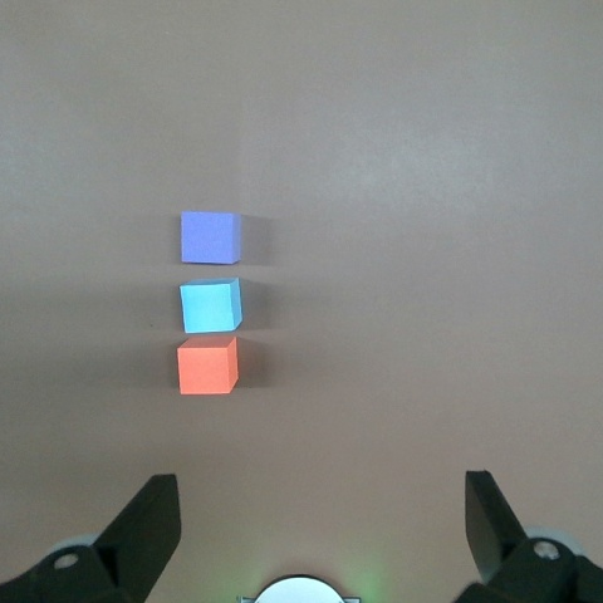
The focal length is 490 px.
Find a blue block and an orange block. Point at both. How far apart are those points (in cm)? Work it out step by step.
Blue block: pixel (210, 233), depth ~ 57.9 cm
Orange block: pixel (207, 357), depth ~ 60.6 cm
Difference across the image ~ 15.2 cm
Depth difference = 60.6 - 57.9 = 2.7 cm
Distance = sqrt(difference across the image**2 + depth difference**2) = sqrt(15.2**2 + 2.7**2) = 15.4 cm
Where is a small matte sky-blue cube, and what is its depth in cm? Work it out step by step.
Location: (210, 300)
Opposite edges: (209, 280), (213, 331)
Size in the image = sqrt((213 - 209)**2 + (331 - 280)**2) = 51 px
True size ~ 6.3 cm
Depth = focal length * true size / size in the image = 490 * 6.3 / 51 = 60.5 cm
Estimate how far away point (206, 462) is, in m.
0.693
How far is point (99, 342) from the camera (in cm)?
65.5
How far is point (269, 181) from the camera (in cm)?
63.0
